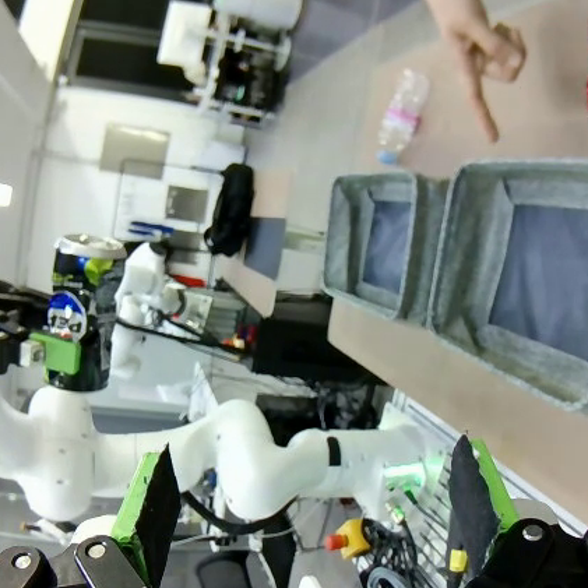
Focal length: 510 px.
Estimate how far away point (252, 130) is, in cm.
602.6
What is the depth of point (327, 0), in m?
3.955
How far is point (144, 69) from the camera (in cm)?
548.4
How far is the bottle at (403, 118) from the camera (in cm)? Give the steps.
Actual size ≈ 6.0 cm
Opposite edges: (385, 111), (418, 125)
Size in the image = sqrt((418 - 385)^2 + (125 - 111)^2) = 36 px
Depth = focal length * actual size / size in the image = 510 * 6.0 / 36 = 85.0 cm
